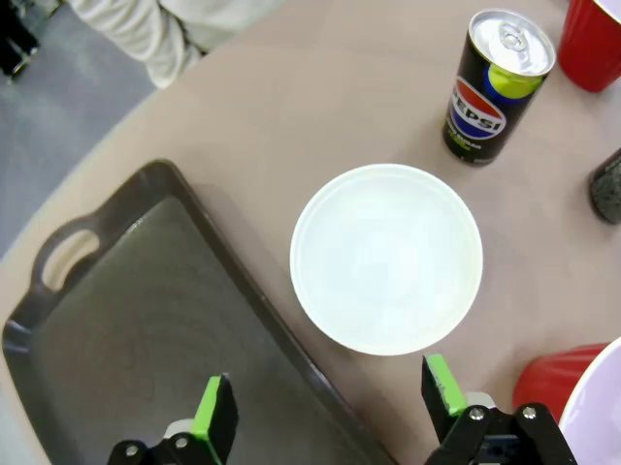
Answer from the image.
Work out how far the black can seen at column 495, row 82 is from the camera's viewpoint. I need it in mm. 168
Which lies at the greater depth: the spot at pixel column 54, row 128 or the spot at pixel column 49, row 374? spot at pixel column 54, row 128
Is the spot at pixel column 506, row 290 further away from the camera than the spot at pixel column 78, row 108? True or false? False.
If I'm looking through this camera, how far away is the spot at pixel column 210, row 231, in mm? 246
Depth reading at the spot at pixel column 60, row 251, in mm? 266
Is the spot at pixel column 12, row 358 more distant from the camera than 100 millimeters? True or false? True.
